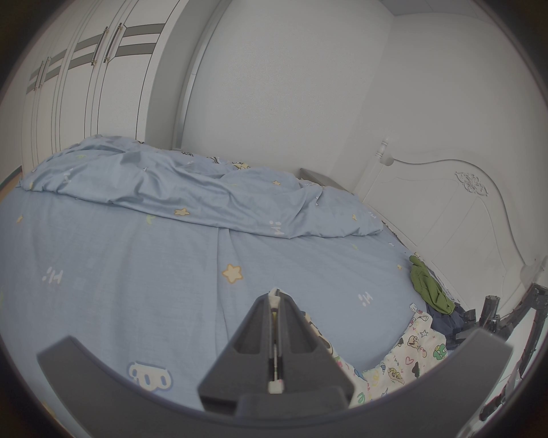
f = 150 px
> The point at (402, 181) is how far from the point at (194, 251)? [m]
1.214m
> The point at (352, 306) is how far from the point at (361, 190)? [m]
1.125m
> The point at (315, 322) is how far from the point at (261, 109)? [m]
1.391m
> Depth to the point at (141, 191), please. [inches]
10.8in
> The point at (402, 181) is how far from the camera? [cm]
80.4cm
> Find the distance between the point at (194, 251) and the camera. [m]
0.251m
